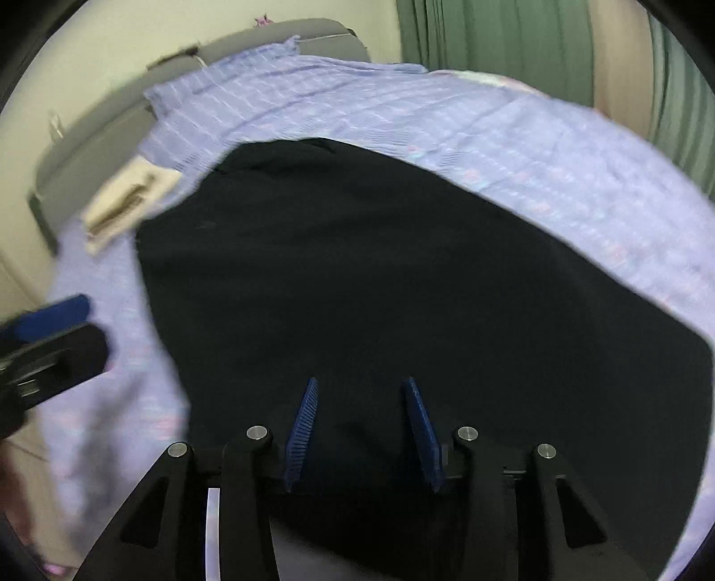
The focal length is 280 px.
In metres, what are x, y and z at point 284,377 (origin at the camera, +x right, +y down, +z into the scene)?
(-0.044, 0.041, 0.150)

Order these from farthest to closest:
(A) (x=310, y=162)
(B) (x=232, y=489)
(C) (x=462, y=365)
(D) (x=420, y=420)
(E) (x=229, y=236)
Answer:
(A) (x=310, y=162)
(E) (x=229, y=236)
(C) (x=462, y=365)
(D) (x=420, y=420)
(B) (x=232, y=489)

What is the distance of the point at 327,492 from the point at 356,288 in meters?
0.122

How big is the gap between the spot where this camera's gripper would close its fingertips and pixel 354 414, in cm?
1.9

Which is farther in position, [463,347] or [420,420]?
[463,347]

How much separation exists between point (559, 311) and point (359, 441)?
0.482 feet

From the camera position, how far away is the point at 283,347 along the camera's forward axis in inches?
6.36

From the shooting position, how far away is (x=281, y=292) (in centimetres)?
18.5

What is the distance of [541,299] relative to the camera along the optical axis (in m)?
0.153

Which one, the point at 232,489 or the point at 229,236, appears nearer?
the point at 232,489

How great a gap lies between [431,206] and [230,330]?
0.598 ft

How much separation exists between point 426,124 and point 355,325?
35.8cm

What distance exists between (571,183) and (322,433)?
0.363 metres

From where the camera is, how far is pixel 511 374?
13.4 cm

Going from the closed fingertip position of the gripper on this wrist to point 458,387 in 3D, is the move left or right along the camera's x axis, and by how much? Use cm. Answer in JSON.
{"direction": "right", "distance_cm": 5.0}

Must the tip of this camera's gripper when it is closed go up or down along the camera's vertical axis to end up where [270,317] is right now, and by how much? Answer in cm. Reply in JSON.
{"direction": "up", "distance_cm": 2.9}

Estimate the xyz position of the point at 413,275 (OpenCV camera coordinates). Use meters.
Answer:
(0.034, -0.020, 0.177)

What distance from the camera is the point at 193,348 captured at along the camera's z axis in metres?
0.171

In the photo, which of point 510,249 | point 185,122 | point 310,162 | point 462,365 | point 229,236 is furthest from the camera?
point 185,122

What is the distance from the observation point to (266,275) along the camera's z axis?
0.195m

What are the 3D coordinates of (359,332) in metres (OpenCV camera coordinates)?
(-0.001, 0.016, 0.160)

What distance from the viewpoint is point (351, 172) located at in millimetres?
256

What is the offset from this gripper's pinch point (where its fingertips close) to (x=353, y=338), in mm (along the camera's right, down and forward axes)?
(-6, -18, 30)

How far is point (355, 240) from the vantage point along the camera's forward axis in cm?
20.2

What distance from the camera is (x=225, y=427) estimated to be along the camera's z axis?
137 millimetres

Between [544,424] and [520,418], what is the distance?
0.64 inches

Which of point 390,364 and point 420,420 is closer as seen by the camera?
point 420,420
